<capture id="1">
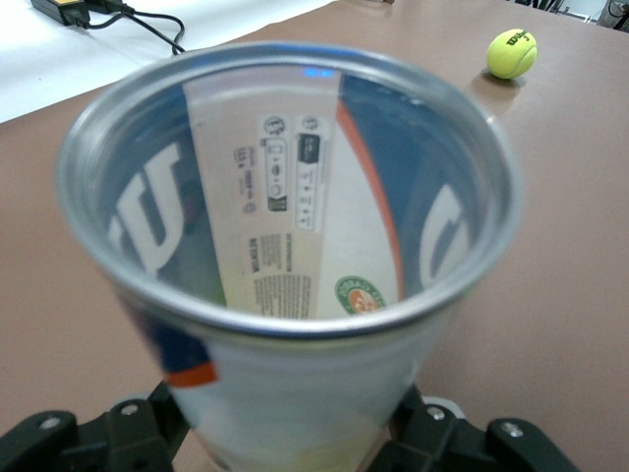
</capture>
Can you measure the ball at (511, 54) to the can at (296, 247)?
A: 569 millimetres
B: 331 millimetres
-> A
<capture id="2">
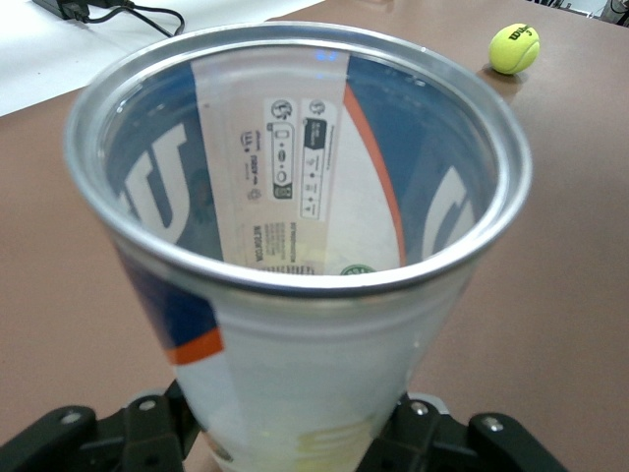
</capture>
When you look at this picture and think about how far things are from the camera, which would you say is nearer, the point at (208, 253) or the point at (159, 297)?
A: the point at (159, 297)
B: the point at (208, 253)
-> A
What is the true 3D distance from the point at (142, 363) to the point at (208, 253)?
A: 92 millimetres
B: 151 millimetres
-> B
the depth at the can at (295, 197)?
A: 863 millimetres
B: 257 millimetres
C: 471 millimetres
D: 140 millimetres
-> D
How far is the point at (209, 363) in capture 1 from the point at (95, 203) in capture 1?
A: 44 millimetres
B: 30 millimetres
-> A
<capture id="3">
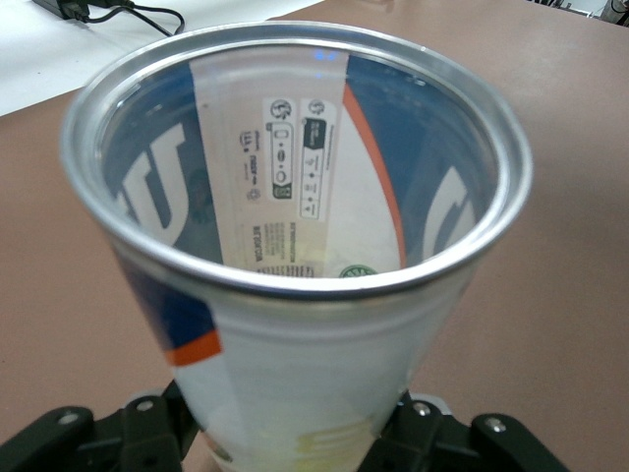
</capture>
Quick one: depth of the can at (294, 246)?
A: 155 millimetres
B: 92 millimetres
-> A
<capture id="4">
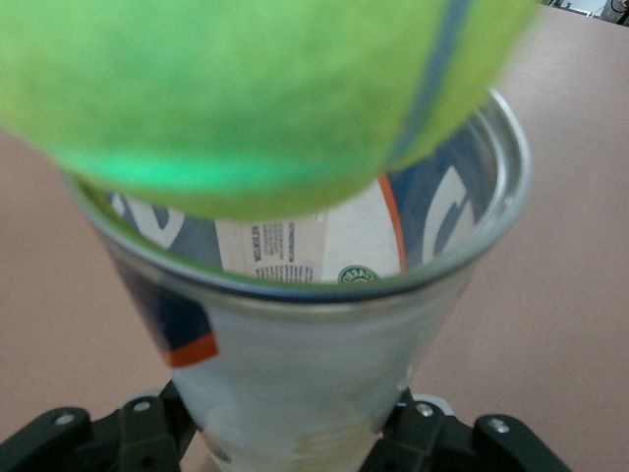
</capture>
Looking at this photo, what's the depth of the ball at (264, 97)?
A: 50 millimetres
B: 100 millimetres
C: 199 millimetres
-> B
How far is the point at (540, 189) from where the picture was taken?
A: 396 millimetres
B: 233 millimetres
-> A
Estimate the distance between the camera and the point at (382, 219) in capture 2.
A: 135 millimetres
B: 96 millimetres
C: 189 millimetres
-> A
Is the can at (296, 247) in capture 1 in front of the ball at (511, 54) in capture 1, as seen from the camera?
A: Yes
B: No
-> A
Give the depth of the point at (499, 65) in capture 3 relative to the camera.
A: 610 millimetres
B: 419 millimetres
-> A
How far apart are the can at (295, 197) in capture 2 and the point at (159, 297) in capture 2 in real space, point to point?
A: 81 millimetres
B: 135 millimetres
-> A
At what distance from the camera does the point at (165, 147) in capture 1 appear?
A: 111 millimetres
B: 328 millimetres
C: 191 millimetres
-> A
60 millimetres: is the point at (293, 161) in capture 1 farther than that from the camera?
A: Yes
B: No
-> A
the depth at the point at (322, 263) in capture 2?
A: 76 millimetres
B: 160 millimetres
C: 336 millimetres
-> B
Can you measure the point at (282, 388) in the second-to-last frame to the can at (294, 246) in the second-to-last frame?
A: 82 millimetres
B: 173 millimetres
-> A
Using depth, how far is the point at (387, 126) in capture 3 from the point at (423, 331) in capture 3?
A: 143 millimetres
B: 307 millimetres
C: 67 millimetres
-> C
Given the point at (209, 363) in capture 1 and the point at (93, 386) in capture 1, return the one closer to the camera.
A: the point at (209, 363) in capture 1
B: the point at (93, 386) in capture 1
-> A
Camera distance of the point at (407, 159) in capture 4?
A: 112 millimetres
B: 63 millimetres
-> A
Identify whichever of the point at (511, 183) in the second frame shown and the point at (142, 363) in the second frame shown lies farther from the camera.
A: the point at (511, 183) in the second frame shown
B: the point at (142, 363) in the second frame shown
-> B
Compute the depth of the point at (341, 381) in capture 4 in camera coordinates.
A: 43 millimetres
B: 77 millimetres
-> B
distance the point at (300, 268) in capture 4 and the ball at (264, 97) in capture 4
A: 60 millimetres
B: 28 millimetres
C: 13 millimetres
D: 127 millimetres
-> A
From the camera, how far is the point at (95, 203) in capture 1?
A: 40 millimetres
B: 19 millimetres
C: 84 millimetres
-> C
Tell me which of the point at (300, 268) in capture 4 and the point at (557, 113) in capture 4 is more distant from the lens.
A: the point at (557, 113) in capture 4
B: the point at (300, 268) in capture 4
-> A
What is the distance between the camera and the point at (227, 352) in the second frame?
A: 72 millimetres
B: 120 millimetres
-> A
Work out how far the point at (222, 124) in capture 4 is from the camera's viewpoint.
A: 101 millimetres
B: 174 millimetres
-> A
